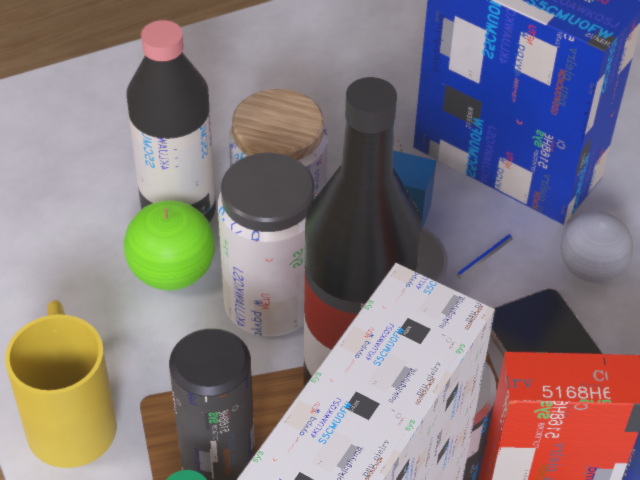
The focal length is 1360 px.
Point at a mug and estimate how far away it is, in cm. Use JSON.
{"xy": [68, 412], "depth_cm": 92.4}
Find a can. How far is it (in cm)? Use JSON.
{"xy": [213, 403], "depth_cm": 86.9}
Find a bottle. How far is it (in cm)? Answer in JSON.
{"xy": [356, 223], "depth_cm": 84.6}
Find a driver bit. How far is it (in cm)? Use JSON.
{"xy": [484, 256], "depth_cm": 110.2}
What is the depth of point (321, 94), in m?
1.228
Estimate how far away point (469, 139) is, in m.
1.134
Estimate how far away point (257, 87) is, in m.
1.233
